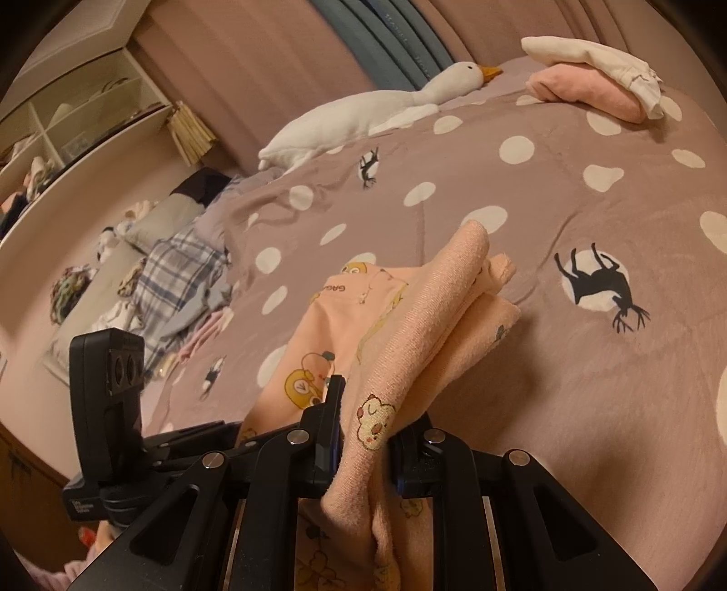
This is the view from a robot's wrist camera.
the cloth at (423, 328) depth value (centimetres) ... 7
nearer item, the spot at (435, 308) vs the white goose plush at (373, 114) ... spot at (435, 308)
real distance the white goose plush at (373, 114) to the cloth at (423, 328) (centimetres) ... 80
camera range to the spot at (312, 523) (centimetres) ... 7
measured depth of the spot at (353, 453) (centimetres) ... 7
